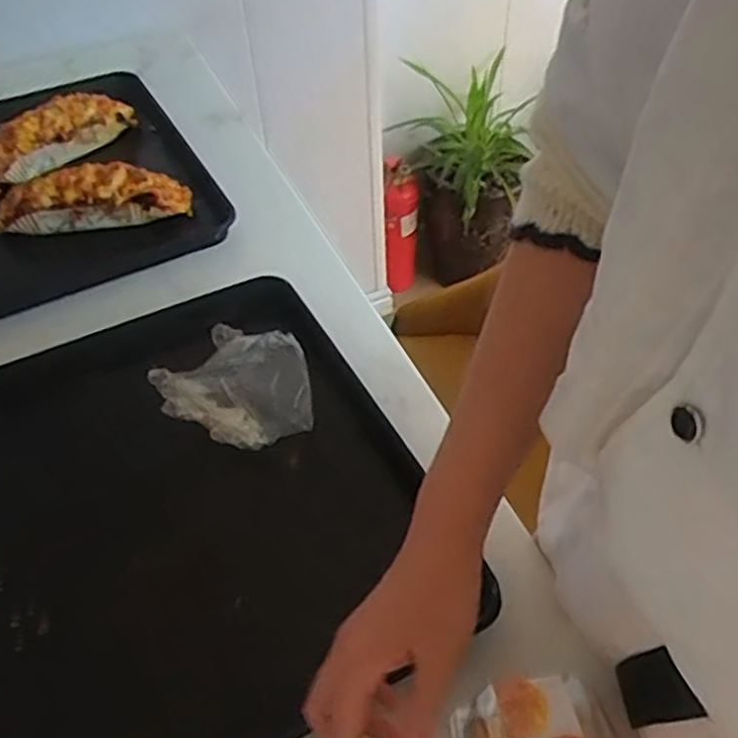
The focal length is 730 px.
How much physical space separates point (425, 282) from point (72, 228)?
1151 mm

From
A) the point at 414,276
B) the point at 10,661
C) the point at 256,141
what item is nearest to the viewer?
the point at 10,661

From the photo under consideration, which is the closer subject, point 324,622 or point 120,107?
point 324,622

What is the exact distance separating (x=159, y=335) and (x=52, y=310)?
11.9 centimetres

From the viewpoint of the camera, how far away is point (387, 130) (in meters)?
1.641

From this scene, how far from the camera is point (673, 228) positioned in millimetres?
216

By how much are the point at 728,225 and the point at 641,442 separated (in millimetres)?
95

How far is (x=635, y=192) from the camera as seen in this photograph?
0.217 m

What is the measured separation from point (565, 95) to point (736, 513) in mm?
180

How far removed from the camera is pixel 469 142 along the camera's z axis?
5.314ft

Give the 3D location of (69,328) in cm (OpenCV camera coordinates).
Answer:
(-27.8, -3.7, 68.7)

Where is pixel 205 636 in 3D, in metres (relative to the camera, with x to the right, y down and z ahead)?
(-0.152, 0.251, 0.673)

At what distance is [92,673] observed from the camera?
2.142ft

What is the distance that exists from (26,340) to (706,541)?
61.4 cm

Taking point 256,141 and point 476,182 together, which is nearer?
point 256,141

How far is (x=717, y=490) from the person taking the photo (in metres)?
0.244

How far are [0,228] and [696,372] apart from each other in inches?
30.93

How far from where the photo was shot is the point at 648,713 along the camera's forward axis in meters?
0.346

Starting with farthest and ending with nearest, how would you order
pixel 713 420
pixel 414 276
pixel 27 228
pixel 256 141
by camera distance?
pixel 414 276 > pixel 256 141 > pixel 27 228 > pixel 713 420

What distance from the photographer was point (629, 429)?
0.912 feet

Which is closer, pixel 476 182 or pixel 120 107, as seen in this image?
pixel 120 107

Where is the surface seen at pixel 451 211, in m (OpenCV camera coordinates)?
(0.196, -0.372, 1.745)

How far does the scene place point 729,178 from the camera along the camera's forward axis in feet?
0.665
